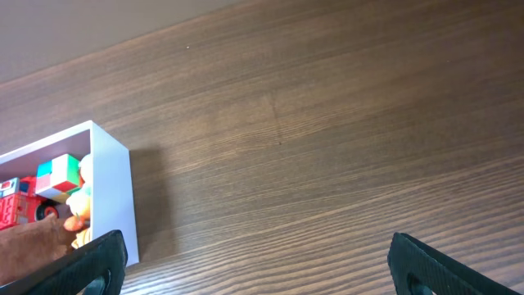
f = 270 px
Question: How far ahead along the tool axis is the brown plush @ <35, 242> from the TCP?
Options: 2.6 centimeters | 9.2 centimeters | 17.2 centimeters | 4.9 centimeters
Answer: 17.2 centimeters

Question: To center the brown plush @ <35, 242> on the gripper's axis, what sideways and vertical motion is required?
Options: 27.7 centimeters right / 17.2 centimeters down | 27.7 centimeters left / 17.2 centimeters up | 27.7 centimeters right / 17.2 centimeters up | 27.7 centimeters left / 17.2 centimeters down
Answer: 27.7 centimeters left / 17.2 centimeters down

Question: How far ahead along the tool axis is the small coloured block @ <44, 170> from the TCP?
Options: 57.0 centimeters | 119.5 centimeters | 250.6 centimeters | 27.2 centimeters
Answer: 27.2 centimeters

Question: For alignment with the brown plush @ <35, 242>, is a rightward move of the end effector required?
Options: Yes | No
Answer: No

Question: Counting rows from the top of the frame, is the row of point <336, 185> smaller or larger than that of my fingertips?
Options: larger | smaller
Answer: smaller

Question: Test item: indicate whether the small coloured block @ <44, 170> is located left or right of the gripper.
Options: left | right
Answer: left

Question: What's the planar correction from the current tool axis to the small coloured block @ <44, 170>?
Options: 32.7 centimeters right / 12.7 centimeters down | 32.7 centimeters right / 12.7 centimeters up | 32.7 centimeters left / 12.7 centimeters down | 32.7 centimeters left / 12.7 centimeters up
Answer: 32.7 centimeters left / 12.7 centimeters down

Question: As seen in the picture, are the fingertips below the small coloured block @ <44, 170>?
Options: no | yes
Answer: yes

